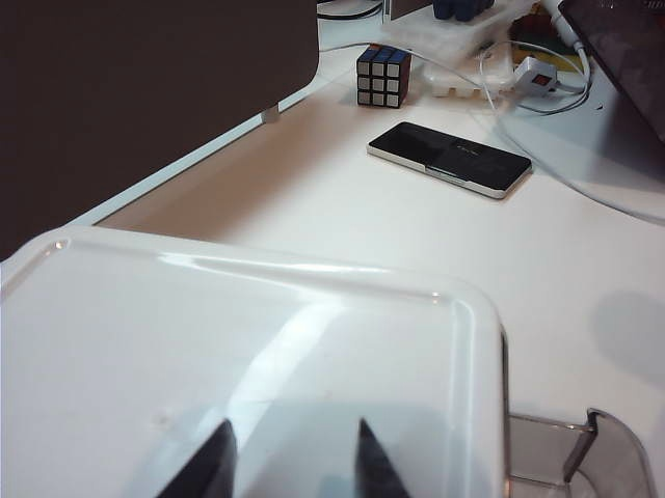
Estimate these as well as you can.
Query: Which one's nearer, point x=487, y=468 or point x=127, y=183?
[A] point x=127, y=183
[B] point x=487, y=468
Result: B
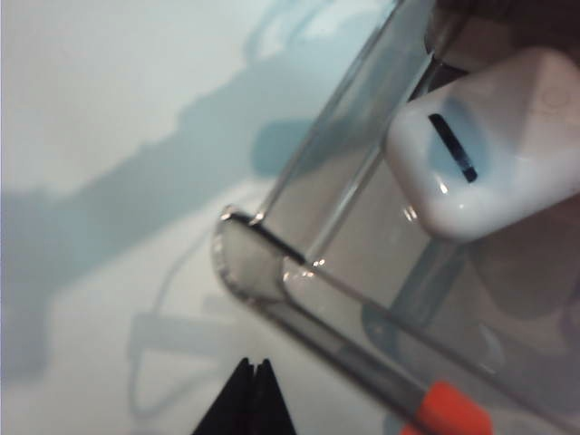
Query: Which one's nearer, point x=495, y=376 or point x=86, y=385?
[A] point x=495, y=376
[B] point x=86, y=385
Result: A
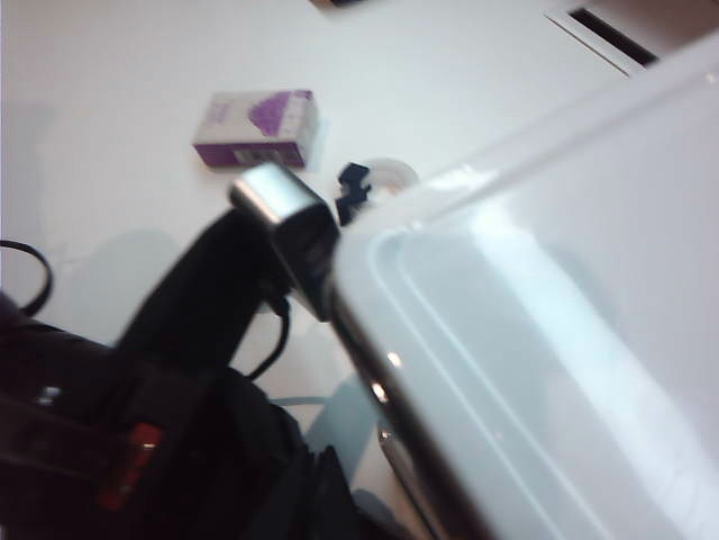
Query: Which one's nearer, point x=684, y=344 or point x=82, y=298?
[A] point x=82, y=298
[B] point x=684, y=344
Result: B
